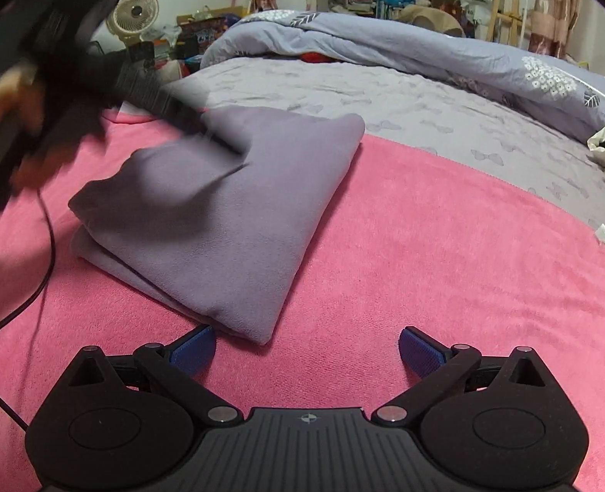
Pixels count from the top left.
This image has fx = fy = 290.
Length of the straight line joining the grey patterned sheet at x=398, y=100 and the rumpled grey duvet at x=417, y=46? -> 34 cm
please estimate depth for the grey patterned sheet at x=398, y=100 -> 47 cm
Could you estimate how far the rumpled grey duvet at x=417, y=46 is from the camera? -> 61 cm
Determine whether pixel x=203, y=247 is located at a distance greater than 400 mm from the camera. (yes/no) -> no
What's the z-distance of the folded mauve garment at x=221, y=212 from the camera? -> 17 cm
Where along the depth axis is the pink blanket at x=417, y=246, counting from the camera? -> 20 cm
